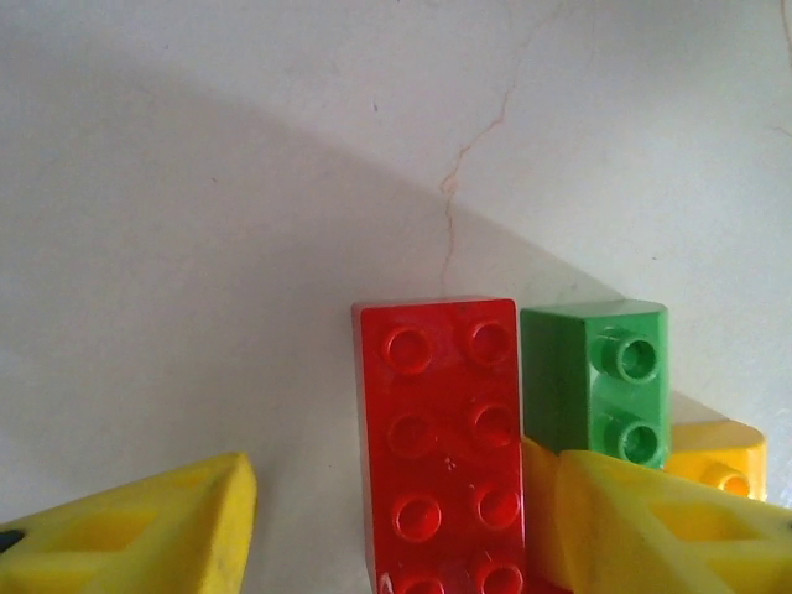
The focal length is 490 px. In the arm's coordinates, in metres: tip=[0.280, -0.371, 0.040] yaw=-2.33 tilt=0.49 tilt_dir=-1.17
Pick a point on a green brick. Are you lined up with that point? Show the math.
Green brick: pixel (599, 385)
Spot straight below the gripper: (404, 477)
Offset right in the picture ≈ 0.035 m
Offset up in the picture ≈ 0.017 m
Picture right, in the arm's axes = (cos(yaw), sin(yaw)) = (cos(-2.33), sin(-2.33)) = (-0.688, -0.725)
Picture up, in the arm's axes = (-sin(yaw), cos(yaw)) = (0.725, -0.688)
Move = offset right × picture right + offset up × picture up = 0.035 × (-0.688, -0.725) + 0.017 × (0.725, -0.688) = (-0.012, -0.037) m
Goal = tip + move = (0.280, -0.371) + (-0.012, -0.037) = (0.268, -0.408) m
Length of the move = √((-0.012)² + (-0.037)²) = 0.039 m
Lined up (within 0.02 m)? 0.039 ≥ 0.02, so no
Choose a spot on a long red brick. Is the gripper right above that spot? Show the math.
Long red brick: pixel (438, 433)
Spot straight below the gripper: (404, 477)
Offset right in the picture ≈ 0.006 m
Offset up in the picture ≈ 0.008 m
Picture right, in the arm's axes = (cos(yaw), sin(yaw)) = (cos(-2.33), sin(-2.33)) = (-0.688, -0.725)
Picture up, in the arm's axes = (-sin(yaw), cos(yaw)) = (0.725, -0.688)
Move = offset right × picture right + offset up × picture up = 0.006 × (-0.688, -0.725) + 0.008 × (0.725, -0.688) = (0.002, -0.010) m
Goal = tip + move = (0.280, -0.371) + (0.002, -0.010) = (0.282, -0.381) m
Length of the move = √(0.002² + (-0.010)²) = 0.010 m
Lined up (within 0.02 m)? 0.010 < 0.02, so yes
